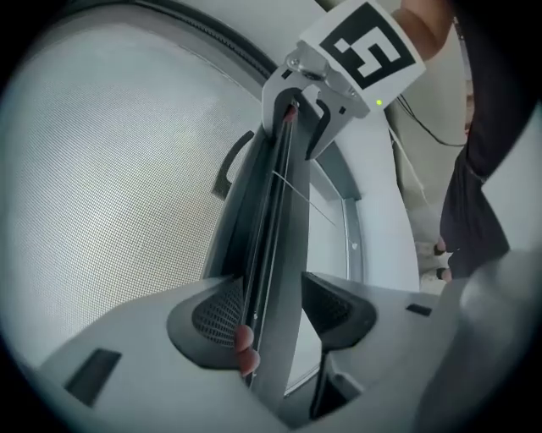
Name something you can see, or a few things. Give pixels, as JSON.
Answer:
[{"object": "bar", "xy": [276, 254]}]

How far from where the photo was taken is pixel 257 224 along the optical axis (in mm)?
133

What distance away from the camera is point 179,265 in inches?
5.07

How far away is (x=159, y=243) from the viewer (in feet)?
0.39

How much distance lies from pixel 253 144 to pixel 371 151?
0.60m

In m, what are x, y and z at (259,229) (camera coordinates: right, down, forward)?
(-0.012, 0.016, 0.131)

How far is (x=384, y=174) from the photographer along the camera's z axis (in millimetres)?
540

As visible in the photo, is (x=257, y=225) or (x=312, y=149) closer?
(x=257, y=225)

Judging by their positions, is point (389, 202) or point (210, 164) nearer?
point (210, 164)

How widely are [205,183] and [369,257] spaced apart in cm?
81.7

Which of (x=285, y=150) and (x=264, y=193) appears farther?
(x=285, y=150)

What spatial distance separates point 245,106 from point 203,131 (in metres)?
0.19

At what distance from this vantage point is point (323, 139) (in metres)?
0.15

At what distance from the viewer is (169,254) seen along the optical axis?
0.12 meters

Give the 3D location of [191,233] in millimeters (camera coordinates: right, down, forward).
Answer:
(-103, 25, 149)

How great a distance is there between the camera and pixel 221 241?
0.11 meters

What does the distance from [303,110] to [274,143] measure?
1.128 ft

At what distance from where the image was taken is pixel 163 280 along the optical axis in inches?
4.39
